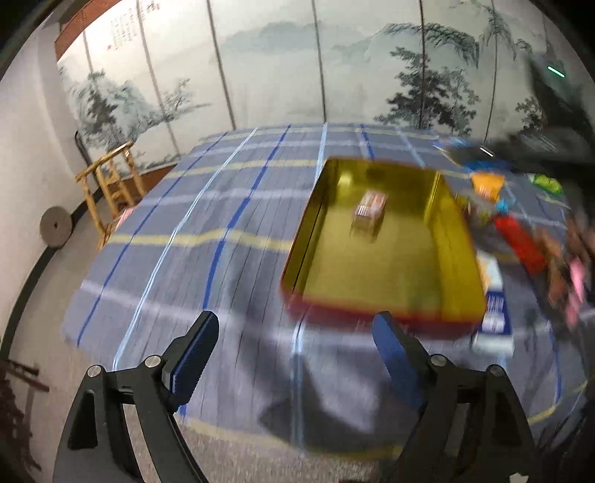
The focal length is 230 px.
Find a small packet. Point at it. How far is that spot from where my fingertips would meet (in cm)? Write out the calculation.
Where the fingertips would meet: pixel (295, 312), depth: about 13.1 cm
Small packet: pixel (369, 210), depth: about 25.9 cm
Forward = object depth - fingertip depth = 25.9 - 13.1 = 12.8 cm
Right of the fingertips: about 8.7 cm
Down from the fingertips: about -8.5 cm
Total distance = sqrt(forward^2 + right^2 + down^2) = sqrt(12.8^2 + 8.7^2 + (-8.5)^2) = 17.7 cm
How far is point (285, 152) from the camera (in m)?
0.461
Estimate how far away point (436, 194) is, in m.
0.291
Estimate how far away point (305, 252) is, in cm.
23.9
